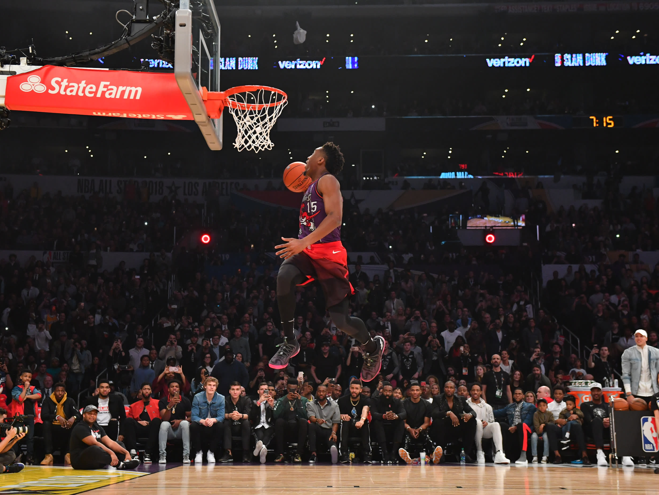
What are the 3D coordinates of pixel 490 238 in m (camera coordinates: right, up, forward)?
(5.49, 0.32, 23.03)

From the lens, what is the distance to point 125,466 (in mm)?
10737

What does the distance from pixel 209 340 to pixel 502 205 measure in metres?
13.9

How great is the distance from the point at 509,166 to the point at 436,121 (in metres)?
4.42

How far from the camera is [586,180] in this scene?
26.0m

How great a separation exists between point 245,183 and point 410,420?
49.4 ft

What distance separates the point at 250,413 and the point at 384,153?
19.8 metres

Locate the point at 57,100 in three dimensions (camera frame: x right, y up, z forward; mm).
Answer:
(-2984, 1608, 7350)

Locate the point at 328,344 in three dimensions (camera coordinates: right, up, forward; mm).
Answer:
(-30, -2148, 14931)

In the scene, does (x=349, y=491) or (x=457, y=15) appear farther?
(x=457, y=15)

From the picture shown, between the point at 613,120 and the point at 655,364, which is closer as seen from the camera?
the point at 655,364

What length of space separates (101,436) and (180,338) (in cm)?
511

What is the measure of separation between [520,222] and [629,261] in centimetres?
375

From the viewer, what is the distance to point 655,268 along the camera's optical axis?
1973 cm

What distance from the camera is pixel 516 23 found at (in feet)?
103

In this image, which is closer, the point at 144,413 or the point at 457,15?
the point at 144,413

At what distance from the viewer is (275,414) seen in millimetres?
12831

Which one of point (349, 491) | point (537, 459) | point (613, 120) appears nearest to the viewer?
point (349, 491)

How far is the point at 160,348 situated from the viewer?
16476mm

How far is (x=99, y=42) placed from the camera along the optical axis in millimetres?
29956

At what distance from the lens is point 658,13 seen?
30409 millimetres

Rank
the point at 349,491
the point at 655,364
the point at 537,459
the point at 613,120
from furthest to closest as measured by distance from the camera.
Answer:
the point at 613,120, the point at 537,459, the point at 655,364, the point at 349,491

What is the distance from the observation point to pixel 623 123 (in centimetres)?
2801
